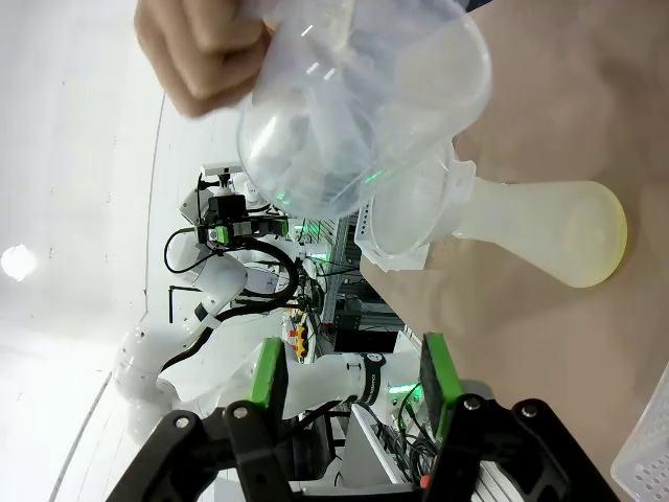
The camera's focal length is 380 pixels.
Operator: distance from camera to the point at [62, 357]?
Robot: 366.8 cm.
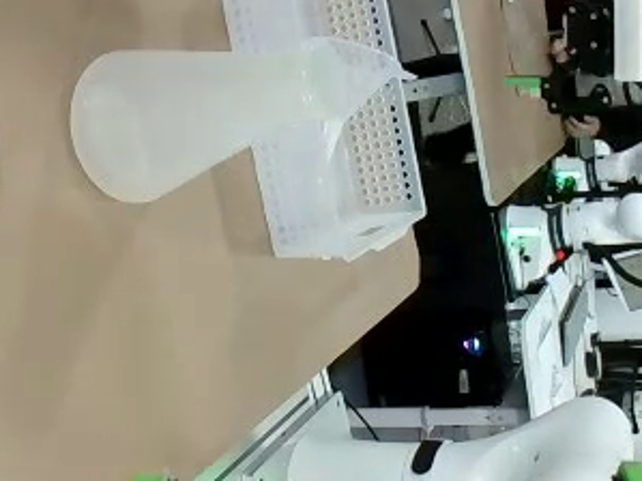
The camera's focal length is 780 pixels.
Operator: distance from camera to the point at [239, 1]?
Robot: 64.6 cm.
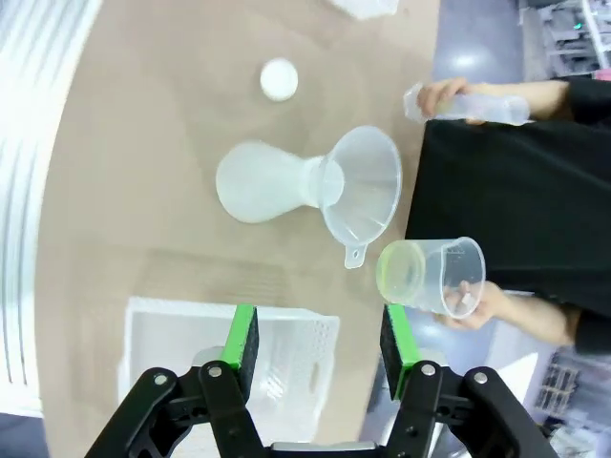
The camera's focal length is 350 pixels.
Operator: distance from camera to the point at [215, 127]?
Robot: 41.8 cm.
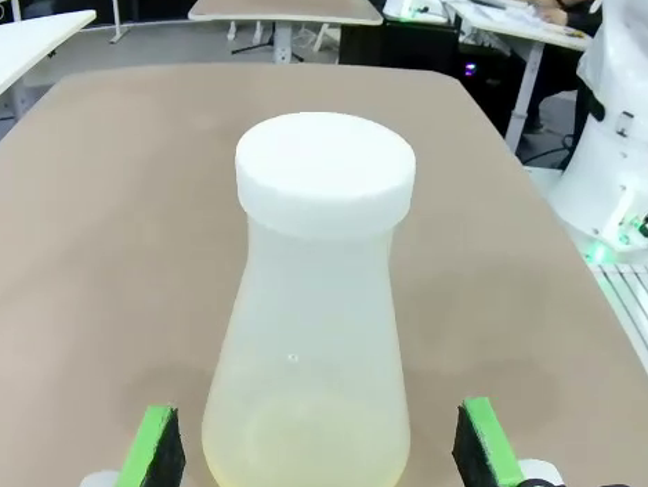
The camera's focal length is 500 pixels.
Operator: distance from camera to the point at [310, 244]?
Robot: 12.9 cm.
